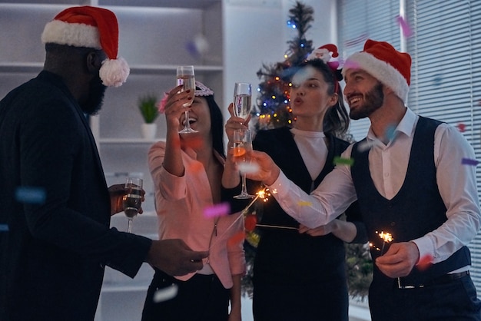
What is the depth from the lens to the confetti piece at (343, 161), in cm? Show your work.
Opposite edges: (333, 160), (354, 161)
Real span parallel to the image plane ~ 8.3 cm
Apparent span = sqrt((354 - 333)**2 + (161 - 160)**2) = 21 px
Focal length ~ 690 px
Distance from the camera = focal length * real span / apparent span = 690 * 8.3 / 21 = 272.7 cm
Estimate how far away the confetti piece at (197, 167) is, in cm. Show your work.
Opposite edges: (189, 167), (203, 167)
Real span parallel to the image plane ~ 5.7 cm
Apparent span = 203 - 189 = 14 px
Distance from the camera = focal length * real span / apparent span = 690 * 5.7 / 14 = 280.9 cm
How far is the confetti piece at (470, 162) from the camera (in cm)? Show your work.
Opposite edges: (461, 159), (480, 162)
Real span parallel to the image plane ~ 6.7 cm
Apparent span = sqrt((480 - 461)**2 + (162 - 159)**2) = 19 px
Distance from the camera = focal length * real span / apparent span = 690 * 6.7 / 19 = 243.3 cm
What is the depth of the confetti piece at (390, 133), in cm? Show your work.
Opposite edges: (391, 124), (388, 142)
Real span parallel to the image plane ~ 6.8 cm
Apparent span = sqrt((391 - 388)**2 + (142 - 124)**2) = 18 px
Distance from the camera = focal length * real span / apparent span = 690 * 6.8 / 18 = 260.7 cm
